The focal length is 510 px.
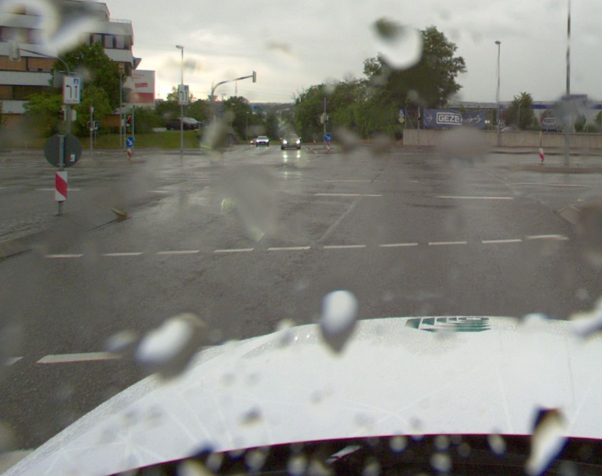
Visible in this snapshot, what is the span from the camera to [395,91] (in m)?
49.4

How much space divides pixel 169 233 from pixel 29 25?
65.9 m

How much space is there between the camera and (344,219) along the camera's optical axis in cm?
897

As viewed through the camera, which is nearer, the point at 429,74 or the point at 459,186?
the point at 459,186

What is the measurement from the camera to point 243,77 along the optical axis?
1684 inches

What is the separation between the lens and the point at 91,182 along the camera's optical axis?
10.2 metres

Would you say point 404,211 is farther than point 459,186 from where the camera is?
No

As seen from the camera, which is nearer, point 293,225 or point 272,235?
point 272,235

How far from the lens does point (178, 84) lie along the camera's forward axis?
40.5 m

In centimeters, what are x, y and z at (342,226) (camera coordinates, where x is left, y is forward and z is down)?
(-68, 831, -16)

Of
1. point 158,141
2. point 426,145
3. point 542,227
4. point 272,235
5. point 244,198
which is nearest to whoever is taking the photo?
point 542,227

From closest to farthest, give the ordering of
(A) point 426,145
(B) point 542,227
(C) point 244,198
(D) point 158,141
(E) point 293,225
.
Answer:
(B) point 542,227, (E) point 293,225, (C) point 244,198, (A) point 426,145, (D) point 158,141

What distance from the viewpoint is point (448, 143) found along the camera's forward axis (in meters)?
41.0

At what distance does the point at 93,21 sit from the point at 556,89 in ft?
202

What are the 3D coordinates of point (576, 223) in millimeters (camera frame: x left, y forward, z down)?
(-4104, 7134, -89)

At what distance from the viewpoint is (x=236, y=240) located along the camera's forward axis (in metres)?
7.82

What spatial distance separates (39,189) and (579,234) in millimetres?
8679

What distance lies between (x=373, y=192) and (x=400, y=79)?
41.4m

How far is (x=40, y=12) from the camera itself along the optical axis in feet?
210

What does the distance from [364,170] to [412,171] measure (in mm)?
2151

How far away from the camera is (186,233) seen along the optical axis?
8.45m

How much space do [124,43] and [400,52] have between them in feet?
122

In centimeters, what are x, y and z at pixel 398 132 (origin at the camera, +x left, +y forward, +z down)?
(-978, 5099, -1019)
